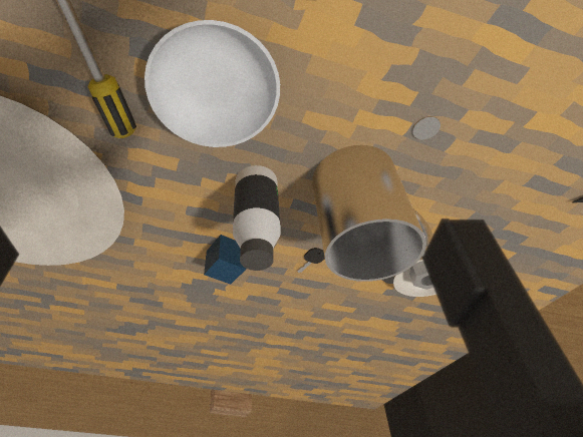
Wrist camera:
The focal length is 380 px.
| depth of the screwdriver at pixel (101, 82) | 29.1 centimetres |
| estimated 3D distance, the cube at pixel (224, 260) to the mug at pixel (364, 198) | 19.3 centimetres |
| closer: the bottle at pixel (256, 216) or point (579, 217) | The bottle at pixel (256, 216) |
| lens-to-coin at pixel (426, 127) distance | 37.3 centimetres |
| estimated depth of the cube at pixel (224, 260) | 44.2 centimetres |
